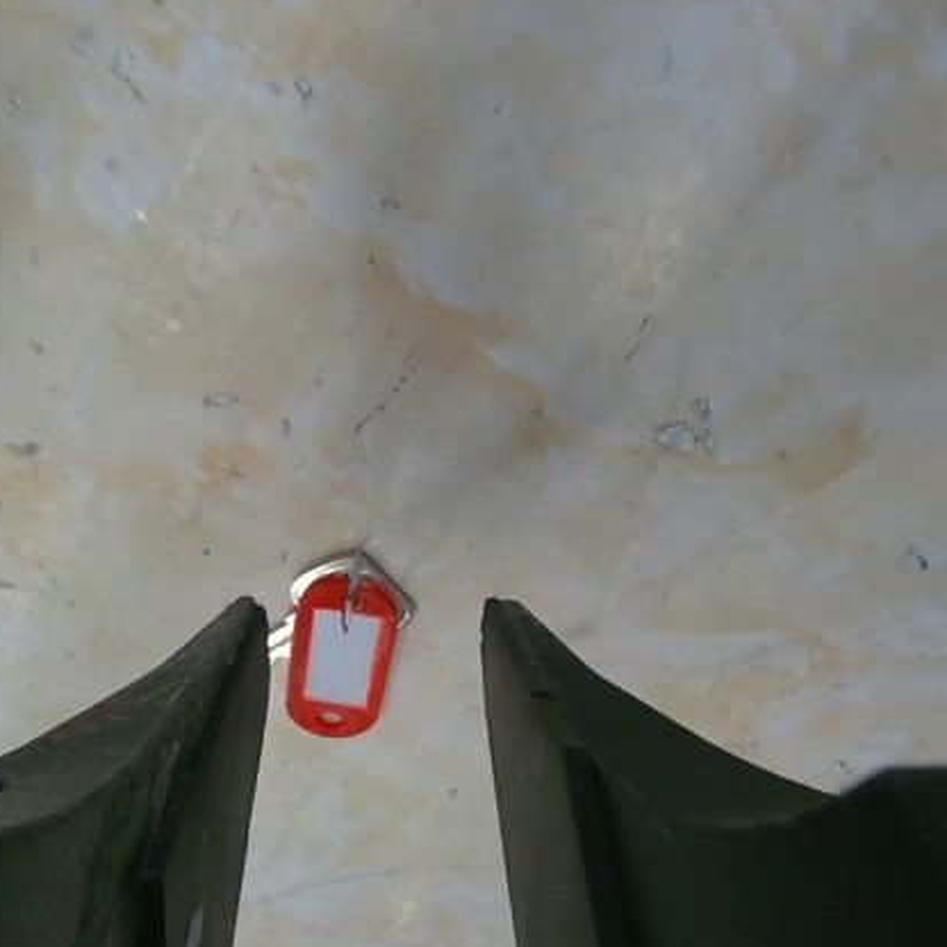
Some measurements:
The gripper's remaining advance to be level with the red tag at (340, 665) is 0.018 m.
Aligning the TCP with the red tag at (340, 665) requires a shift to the left.
